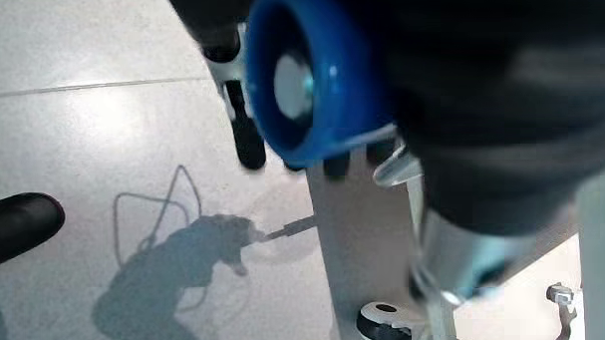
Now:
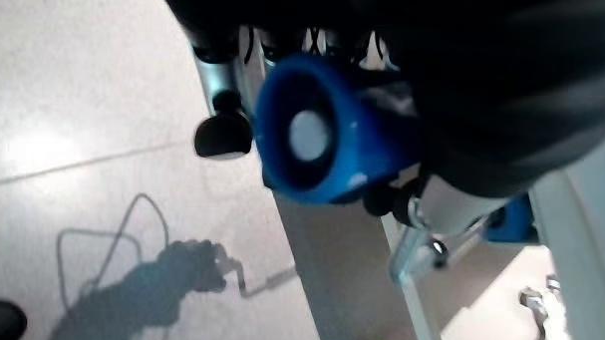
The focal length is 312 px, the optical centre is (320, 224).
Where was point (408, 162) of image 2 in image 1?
on the gripper
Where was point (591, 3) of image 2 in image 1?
on the gripper
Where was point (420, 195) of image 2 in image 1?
on the gripper
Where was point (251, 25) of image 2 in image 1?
on the gripper
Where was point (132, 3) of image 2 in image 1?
out of view
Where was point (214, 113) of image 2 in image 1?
on the gripper
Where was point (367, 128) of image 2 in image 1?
on the gripper
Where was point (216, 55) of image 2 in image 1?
on the gripper
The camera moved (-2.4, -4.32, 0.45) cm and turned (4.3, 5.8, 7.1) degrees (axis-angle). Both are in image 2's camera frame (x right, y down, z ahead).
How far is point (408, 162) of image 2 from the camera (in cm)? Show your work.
Same point in image 1: it moves with the camera, so can't triangulate
Depth by eye ≈ 8.8 cm
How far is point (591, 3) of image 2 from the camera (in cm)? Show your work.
Same point in image 1: it moves with the camera, so can't triangulate
Depth by eye ≈ 3.4 cm
